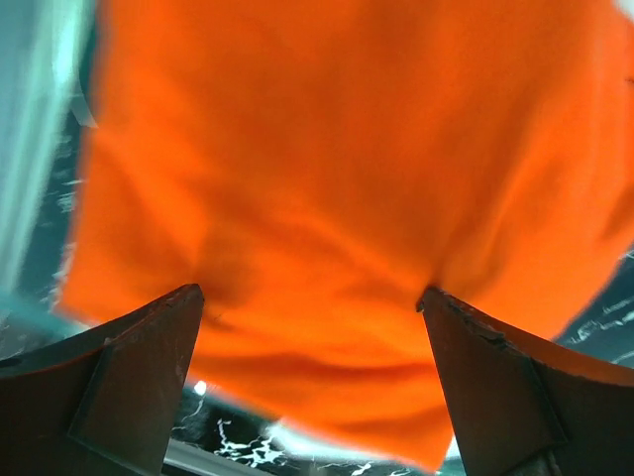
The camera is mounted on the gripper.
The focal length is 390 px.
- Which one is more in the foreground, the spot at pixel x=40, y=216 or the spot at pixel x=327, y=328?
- The spot at pixel x=327, y=328 is the nearer one.
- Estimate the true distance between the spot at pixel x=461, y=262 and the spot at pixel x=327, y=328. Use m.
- Looks like 0.060 m.
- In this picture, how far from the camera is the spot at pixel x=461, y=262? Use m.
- It's 0.151 m away.
